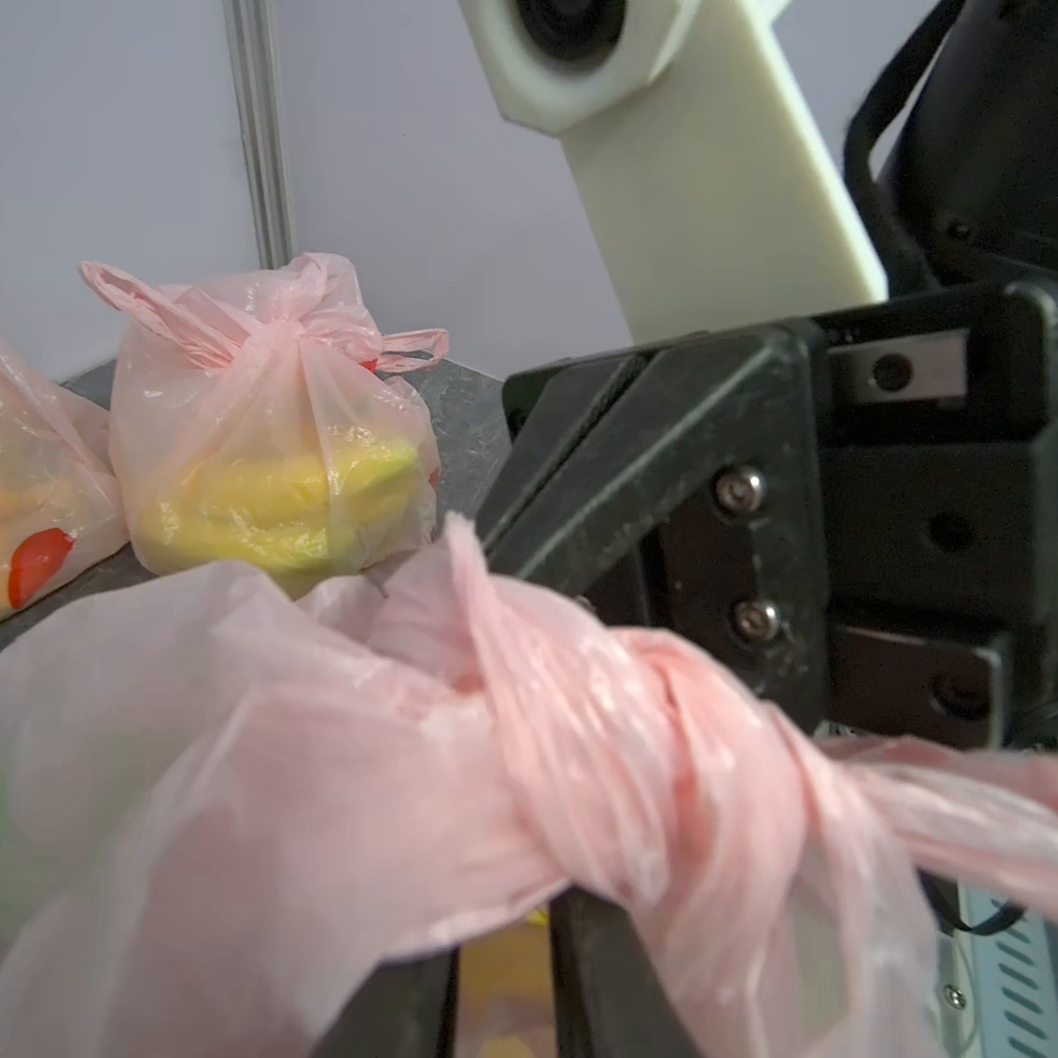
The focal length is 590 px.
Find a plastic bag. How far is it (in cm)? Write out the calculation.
Pixel: (275, 453)
Endpoints: (112, 432), (428, 418)
Size in the image = √((428 - 112)² + (432 - 418)²) = 316 px
Physical size ≈ 20.1 cm
Depth = focal length · physical size / size in the image = 590 · 20.1 / 316 = 37.5 cm
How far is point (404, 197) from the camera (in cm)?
68.2
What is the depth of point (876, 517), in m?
0.090
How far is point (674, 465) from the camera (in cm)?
7.9
